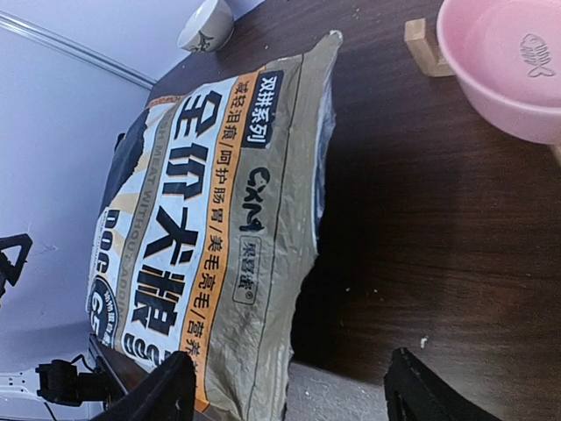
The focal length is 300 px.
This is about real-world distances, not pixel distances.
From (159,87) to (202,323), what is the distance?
71.0 cm

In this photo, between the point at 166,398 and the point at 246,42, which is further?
the point at 246,42

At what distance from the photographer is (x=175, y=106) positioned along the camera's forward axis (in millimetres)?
225

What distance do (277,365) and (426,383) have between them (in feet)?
0.297

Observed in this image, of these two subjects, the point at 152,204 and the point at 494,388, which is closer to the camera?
the point at 494,388

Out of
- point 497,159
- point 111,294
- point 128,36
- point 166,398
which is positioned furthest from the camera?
point 128,36

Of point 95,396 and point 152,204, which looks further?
point 95,396

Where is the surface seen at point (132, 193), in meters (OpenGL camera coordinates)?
(-0.121, 0.012, -0.215)

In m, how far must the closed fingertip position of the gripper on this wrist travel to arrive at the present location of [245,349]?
0.067

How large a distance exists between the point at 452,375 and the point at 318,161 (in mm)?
150

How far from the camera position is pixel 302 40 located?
319 millimetres

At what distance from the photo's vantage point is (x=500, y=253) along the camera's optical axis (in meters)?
0.141

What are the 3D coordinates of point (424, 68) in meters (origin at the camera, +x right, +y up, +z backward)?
(0.106, 0.106, -0.192)

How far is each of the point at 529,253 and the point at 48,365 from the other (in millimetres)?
701

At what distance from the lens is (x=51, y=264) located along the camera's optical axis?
575mm

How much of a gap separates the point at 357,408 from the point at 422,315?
0.266 feet

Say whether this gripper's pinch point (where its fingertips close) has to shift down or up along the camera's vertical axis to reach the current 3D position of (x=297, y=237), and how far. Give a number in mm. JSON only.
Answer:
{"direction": "up", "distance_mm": 40}

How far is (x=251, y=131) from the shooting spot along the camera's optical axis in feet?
0.593

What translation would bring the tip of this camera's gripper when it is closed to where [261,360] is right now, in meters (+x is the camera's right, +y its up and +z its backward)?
(-0.014, -0.028, -0.054)

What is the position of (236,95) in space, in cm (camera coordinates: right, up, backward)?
(-3.4, 7.8, -19.4)

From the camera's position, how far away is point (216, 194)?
182 mm

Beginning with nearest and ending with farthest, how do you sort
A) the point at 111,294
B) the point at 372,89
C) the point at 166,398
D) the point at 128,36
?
the point at 166,398 < the point at 111,294 < the point at 372,89 < the point at 128,36

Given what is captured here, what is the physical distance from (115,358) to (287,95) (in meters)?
0.587

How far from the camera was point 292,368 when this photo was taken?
216 millimetres

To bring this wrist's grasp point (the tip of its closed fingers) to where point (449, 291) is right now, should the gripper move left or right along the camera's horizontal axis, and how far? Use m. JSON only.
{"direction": "right", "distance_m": 0.098}

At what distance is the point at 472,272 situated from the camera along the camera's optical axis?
150mm

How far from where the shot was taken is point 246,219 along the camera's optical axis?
0.556ft
